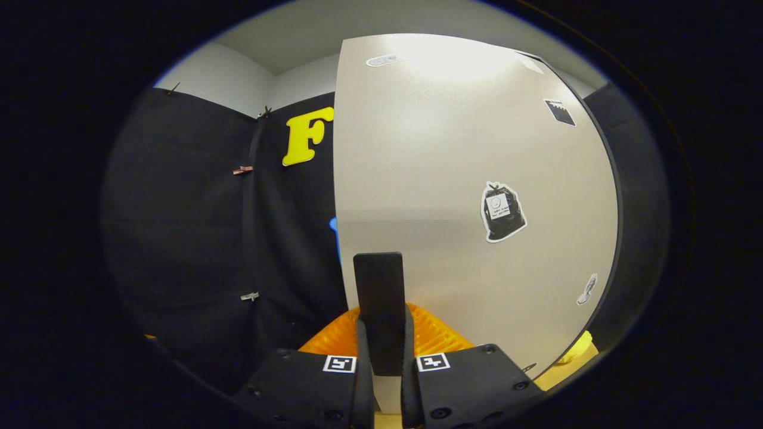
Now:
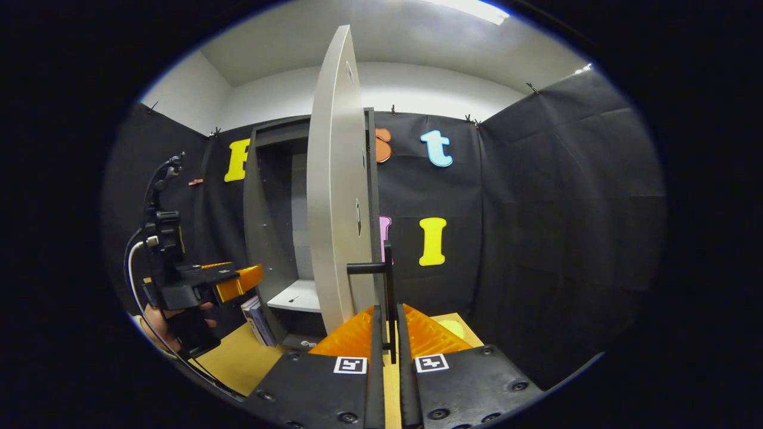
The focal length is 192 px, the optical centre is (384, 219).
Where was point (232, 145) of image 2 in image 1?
[291, 122]
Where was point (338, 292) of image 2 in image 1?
moved
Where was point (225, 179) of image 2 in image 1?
[284, 162]
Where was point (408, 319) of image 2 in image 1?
on the gripper
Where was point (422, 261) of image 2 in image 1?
hidden
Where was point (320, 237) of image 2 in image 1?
moved
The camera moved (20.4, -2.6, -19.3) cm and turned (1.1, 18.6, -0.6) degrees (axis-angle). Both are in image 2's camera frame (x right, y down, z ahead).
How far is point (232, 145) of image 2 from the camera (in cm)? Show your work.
In image 1: (291, 122)
Lens distortion: too large to triangulate
Depth ≈ 74.7 cm
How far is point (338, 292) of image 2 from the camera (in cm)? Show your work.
In image 1: it moved, so can't triangulate
Depth ≈ 10.5 cm
